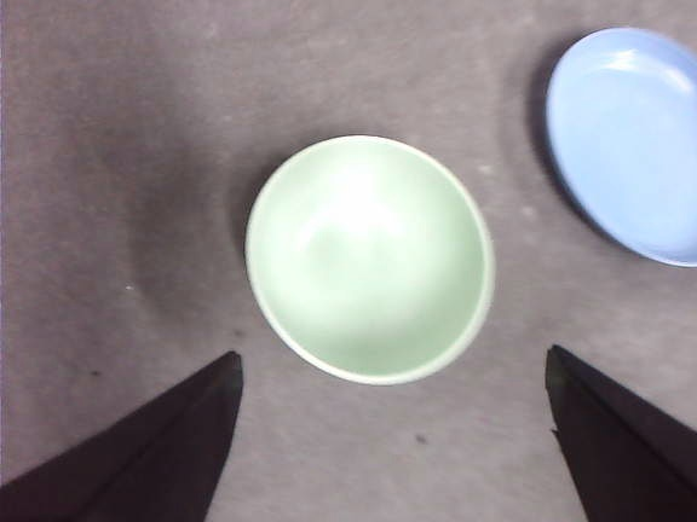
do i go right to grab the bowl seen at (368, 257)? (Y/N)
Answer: N
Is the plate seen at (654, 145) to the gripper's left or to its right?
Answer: Looks like right.
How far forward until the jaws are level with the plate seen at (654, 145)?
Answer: The plate seen at (654, 145) is 34.1 cm ahead.
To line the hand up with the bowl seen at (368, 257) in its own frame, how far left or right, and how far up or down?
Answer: Move the gripper 1.8 cm left and 6.4 cm down.
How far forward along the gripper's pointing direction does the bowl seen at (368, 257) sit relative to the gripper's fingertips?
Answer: 21.2 cm forward.
